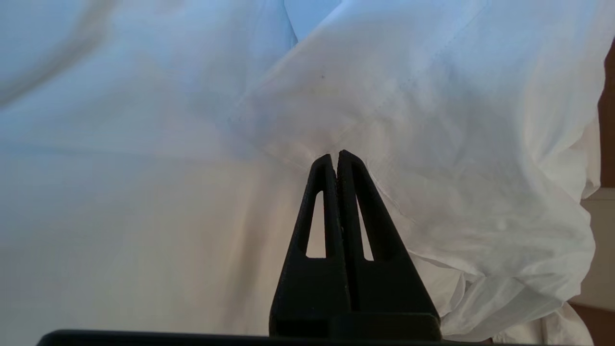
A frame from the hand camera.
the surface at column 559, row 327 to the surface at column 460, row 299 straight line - 98 cm
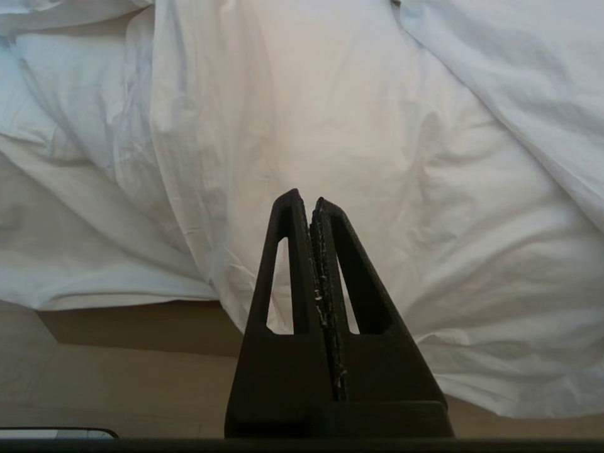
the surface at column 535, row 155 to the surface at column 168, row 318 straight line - 61 cm
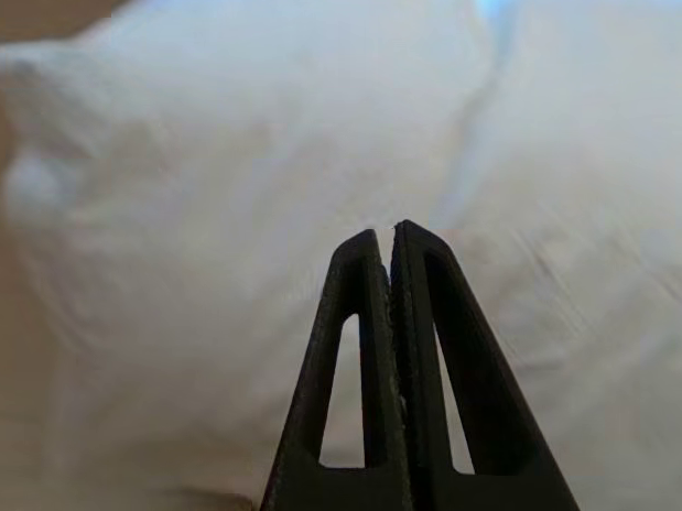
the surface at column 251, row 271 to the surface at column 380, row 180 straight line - 10 cm
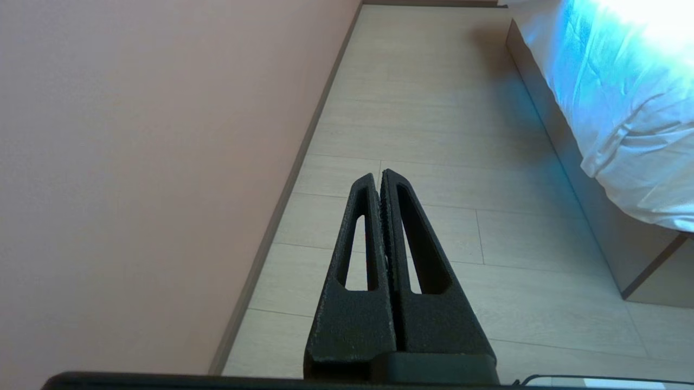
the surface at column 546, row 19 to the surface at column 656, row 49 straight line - 52 cm
